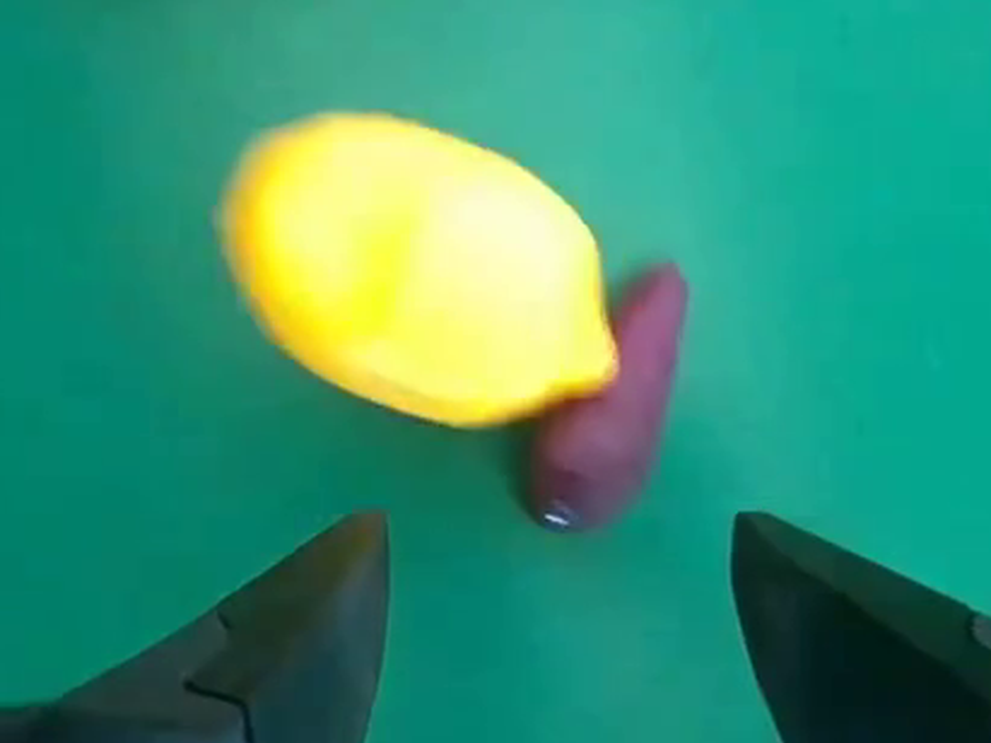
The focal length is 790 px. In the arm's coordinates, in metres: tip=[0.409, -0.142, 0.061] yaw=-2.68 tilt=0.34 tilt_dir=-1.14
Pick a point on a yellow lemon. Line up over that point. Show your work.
Yellow lemon: at (415, 259)
Going straight down, the gripper lands at: (542, 503)
Offset right in the image ≈ -0.022 m
Offset up in the image ≈ 0.042 m
Image right, in the arm's axes = (cos(yaw), sin(yaw)) = (cos(-2.68), sin(-2.68)) = (-0.895, -0.445)
Image up, in the arm's axes = (-sin(yaw), cos(yaw)) = (0.445, -0.895)
Move = offset right * image right + offset up * image up = -0.022 * (-0.895, -0.445) + 0.042 * (0.445, -0.895) = (0.038, -0.028) m
Goal = tip + move = (0.409, -0.142) + (0.038, -0.028) = (0.447, -0.170) m
Distance to move = sqrt(0.038^2 + (-0.028)^2) = 0.047 m
Lined up to begin with (within 0.02 m)? 0.047 >= 0.02, so no
